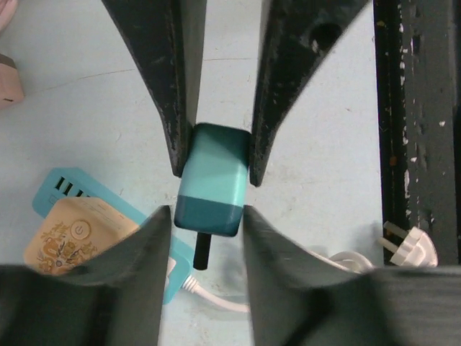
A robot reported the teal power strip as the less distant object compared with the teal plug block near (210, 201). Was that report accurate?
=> no
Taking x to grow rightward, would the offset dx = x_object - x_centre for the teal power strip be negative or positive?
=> negative
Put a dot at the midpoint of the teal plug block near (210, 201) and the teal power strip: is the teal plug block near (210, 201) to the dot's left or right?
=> right
